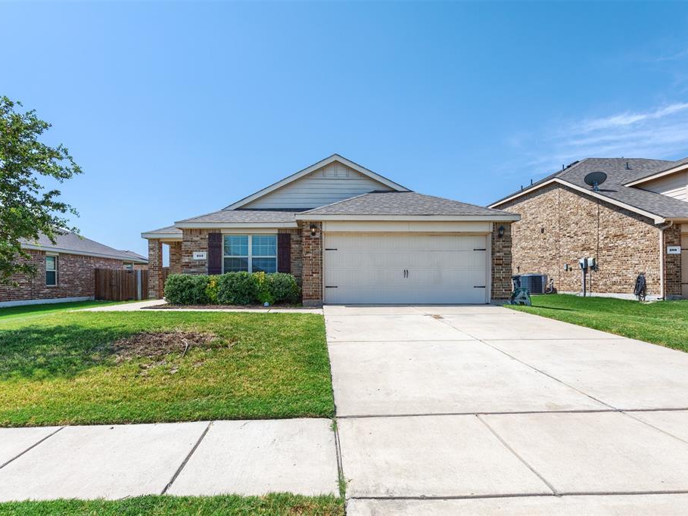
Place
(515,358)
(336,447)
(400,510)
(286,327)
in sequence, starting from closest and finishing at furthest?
1. (400,510)
2. (336,447)
3. (515,358)
4. (286,327)

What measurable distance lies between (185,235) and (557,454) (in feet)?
38.7

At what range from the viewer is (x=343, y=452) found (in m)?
2.72

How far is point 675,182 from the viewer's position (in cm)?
1533

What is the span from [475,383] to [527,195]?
64.4 ft

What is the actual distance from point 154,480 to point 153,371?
2.32 meters

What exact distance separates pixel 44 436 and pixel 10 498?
932 millimetres

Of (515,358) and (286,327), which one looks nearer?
(515,358)

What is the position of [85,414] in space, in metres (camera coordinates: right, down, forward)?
(-2.55, 1.54, 3.30)

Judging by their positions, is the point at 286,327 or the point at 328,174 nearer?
the point at 286,327

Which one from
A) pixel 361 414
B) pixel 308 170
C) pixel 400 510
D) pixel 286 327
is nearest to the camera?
pixel 400 510

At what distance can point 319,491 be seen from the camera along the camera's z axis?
2.25m

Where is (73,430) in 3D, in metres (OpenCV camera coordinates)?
(-2.48, 1.57, 3.05)

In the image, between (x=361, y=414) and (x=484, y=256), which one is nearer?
(x=361, y=414)

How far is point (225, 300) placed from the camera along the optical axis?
10.5m

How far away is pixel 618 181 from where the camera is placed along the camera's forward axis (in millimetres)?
17696

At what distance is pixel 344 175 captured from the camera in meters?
14.1

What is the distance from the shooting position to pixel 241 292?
417 inches

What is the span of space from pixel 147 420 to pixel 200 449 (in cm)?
85

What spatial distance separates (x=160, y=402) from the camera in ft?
11.6

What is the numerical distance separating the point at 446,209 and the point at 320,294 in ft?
16.3

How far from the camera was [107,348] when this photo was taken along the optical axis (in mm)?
5241

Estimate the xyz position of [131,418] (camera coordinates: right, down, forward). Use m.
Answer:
(-2.06, 1.55, 3.23)
